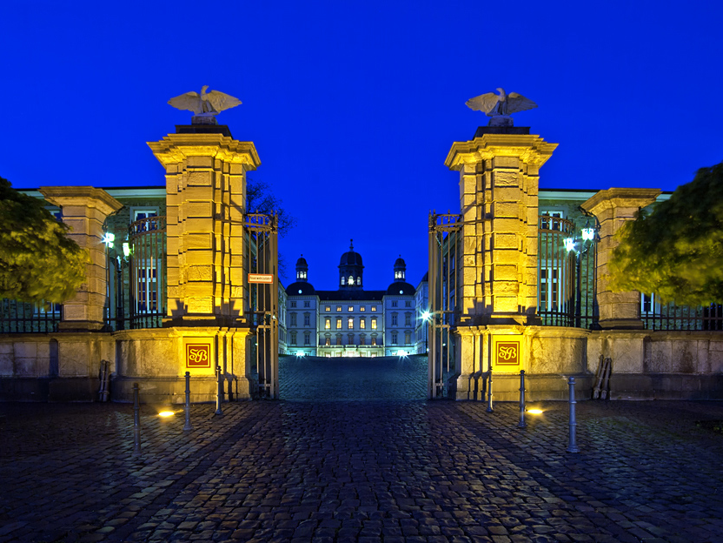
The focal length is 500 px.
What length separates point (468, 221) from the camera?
1251cm

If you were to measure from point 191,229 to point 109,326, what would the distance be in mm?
3653

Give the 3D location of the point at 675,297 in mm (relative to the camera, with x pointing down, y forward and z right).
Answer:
(470, 9300, 5734)

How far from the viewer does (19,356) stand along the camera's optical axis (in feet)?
40.0

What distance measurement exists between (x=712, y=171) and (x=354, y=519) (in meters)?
7.85

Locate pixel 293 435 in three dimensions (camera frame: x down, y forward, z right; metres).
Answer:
(2.65, 8.08, -1.11)

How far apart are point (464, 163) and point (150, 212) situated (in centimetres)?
1728

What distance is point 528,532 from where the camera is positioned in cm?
426

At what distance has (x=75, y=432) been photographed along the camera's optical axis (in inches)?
319

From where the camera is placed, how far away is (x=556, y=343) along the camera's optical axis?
39.5 ft

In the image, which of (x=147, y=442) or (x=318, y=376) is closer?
(x=147, y=442)

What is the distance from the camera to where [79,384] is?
11902 millimetres

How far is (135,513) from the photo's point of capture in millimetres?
4588

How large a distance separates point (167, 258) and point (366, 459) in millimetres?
7778

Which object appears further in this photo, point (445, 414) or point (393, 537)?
point (445, 414)

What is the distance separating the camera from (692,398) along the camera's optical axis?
12.6 meters

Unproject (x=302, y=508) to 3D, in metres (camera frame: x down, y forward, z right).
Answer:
(2.26, 4.76, -0.56)

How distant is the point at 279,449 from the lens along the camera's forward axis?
7.12m

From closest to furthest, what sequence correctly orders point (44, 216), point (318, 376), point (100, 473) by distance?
point (100, 473) → point (44, 216) → point (318, 376)

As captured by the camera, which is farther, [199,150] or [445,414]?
[199,150]

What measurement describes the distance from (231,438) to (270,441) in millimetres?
677

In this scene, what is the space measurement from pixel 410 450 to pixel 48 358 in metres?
9.85

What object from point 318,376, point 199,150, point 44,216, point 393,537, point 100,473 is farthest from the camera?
point 318,376
